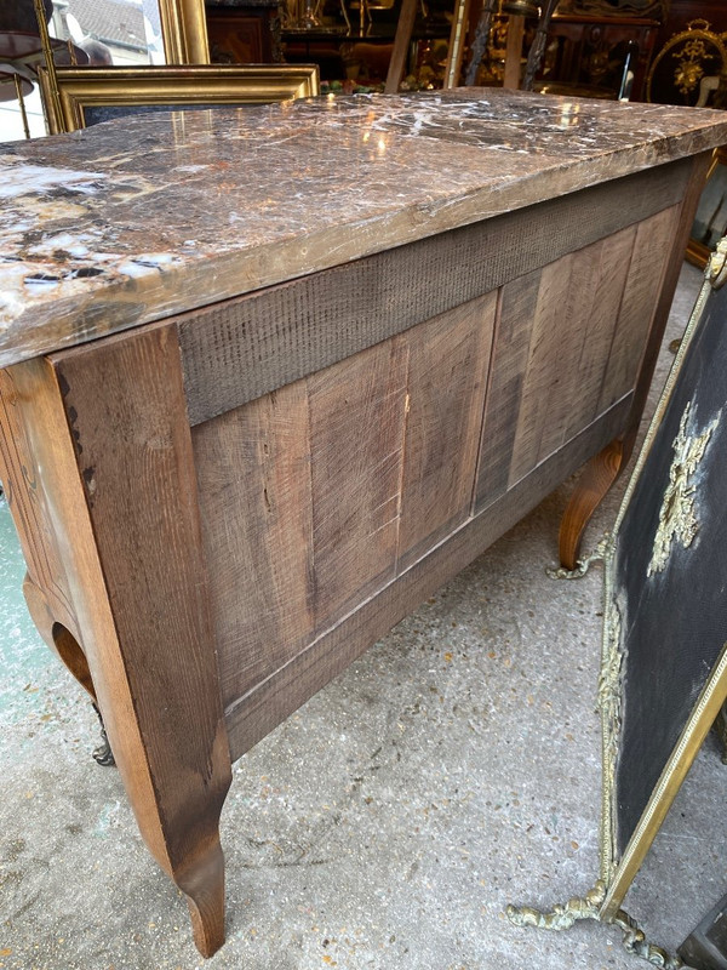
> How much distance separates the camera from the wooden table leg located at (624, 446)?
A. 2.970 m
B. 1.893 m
B.
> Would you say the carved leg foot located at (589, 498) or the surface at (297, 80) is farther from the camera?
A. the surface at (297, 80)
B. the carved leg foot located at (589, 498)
A.
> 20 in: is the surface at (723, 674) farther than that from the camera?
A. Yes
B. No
A.
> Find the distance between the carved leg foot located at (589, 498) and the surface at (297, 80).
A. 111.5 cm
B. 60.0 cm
A.
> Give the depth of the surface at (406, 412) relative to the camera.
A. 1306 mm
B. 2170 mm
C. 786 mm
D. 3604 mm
A.
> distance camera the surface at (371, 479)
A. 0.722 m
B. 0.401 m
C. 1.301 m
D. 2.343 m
C.
